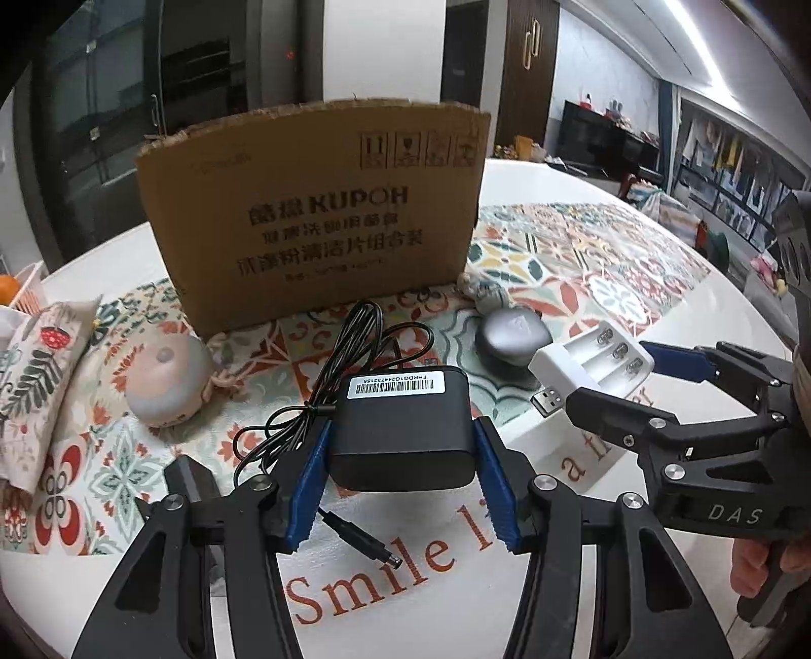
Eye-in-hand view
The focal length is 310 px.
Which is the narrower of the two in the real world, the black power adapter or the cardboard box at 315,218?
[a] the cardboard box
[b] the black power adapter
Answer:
[b]
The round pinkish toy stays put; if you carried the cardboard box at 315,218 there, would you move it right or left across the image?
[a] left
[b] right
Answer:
[a]
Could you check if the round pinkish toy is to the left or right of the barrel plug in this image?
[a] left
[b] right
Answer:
[a]
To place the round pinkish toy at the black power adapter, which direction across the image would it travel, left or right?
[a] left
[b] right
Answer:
[b]
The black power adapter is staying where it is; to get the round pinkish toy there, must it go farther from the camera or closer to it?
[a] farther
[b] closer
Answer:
[b]
